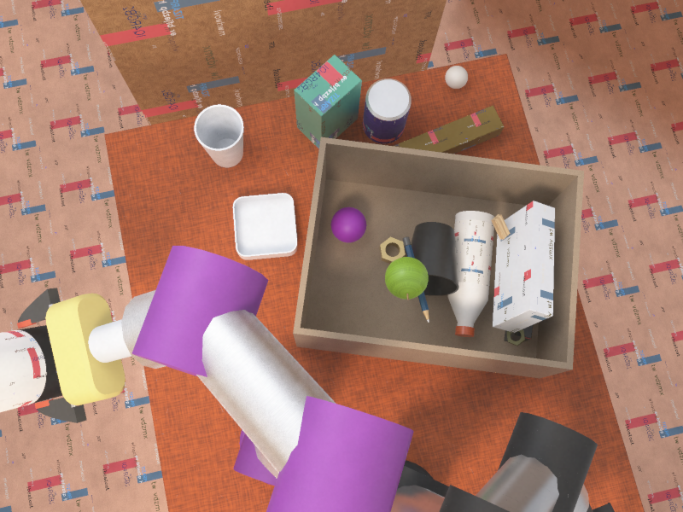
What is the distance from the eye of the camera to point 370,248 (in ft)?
4.266

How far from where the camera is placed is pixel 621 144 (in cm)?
224.9

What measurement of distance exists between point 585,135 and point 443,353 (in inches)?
53.99

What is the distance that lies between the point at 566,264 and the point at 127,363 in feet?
4.326

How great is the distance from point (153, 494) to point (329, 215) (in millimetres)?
1077

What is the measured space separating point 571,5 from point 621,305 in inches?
36.52

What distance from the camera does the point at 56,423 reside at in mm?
2033

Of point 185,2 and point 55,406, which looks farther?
point 185,2

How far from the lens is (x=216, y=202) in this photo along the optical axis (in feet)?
4.315

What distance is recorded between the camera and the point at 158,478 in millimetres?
2007

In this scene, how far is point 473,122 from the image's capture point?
51.86 inches

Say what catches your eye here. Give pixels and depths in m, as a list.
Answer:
- bottle (471,268): 1.230 m
- nut (394,243): 1.287 m
- cup (221,134): 1.321 m
- ball (348,224): 1.249 m

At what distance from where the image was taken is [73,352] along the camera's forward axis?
0.816 meters

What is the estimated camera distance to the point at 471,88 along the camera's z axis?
1.375m

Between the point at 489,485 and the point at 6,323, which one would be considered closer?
the point at 489,485

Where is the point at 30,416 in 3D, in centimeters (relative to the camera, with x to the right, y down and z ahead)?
(-82.0, 42.2, 203.5)

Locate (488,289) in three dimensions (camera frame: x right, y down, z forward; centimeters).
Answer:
(23.7, 5.4, 124.5)

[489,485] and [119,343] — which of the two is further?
[489,485]
